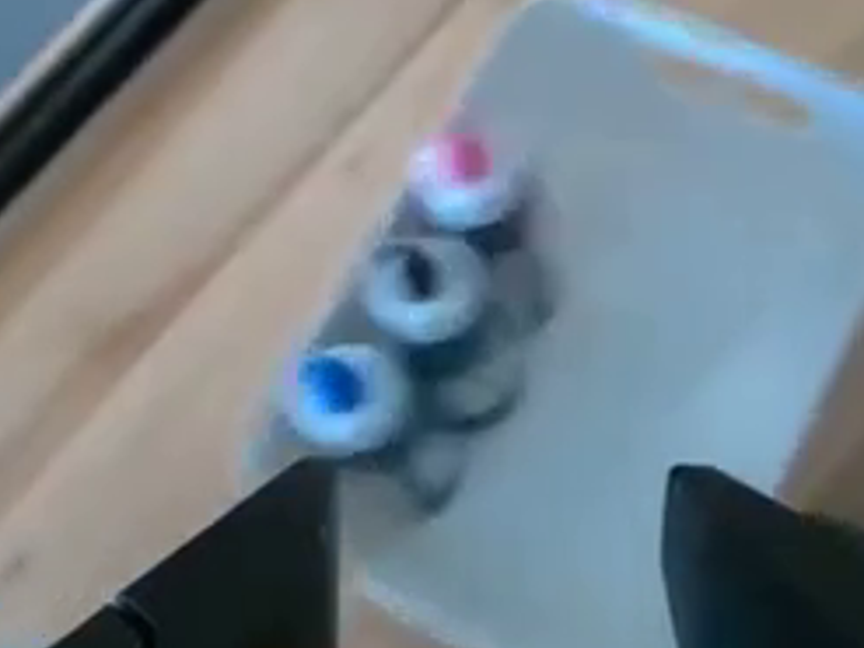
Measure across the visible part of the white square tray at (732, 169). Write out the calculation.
True span ≈ 21.4 cm
Opposite edges: (441, 639), (751, 46)
Apparent span = √((751 − 441)² + (639 − 46)²) = 669 px
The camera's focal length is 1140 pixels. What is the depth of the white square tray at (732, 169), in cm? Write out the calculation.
Distance = focal length × true span / apparent span = 1140 × 21.4 / 669 = 36.5 cm
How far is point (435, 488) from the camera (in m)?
0.361
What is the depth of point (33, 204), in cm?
47.3
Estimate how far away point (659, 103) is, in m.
0.387
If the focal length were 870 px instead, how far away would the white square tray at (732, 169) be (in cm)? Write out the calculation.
Distance = focal length × true span / apparent span = 870 × 21.4 / 669 = 27.8 cm
